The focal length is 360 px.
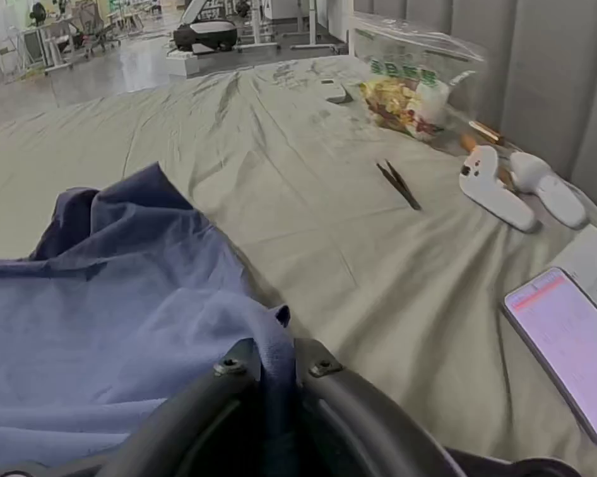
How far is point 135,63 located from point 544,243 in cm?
450.5

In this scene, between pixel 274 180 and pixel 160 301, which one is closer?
pixel 160 301

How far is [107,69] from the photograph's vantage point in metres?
3.636

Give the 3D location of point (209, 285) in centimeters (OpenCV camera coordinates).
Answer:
(-7.7, 4.2, 30.8)

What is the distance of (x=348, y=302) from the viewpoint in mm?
306

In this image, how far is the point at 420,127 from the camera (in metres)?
0.503

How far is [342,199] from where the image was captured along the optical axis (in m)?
0.422

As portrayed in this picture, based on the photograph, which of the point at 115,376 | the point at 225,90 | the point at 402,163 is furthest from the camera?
the point at 225,90

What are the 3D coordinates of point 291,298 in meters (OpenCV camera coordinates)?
(-0.006, 0.053, 0.312)

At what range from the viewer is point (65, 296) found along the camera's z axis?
280 mm

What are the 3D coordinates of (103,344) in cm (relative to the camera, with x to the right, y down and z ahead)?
(-15.2, 8.8, 25.1)

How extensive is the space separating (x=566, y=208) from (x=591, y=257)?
80 mm

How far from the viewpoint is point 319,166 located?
19.04 inches

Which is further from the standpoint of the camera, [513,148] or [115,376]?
[513,148]

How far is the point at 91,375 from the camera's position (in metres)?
0.232

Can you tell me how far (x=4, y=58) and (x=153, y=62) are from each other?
12.167 ft

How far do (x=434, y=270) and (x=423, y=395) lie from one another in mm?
129

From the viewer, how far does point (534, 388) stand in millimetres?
225

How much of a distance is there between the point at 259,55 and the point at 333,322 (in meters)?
3.521

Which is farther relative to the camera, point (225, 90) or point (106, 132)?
point (225, 90)

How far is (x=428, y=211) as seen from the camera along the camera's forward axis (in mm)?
398

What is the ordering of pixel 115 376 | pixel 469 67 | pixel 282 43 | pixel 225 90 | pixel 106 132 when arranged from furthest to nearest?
pixel 282 43 > pixel 225 90 > pixel 106 132 > pixel 469 67 > pixel 115 376

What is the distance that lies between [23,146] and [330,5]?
3.813 meters
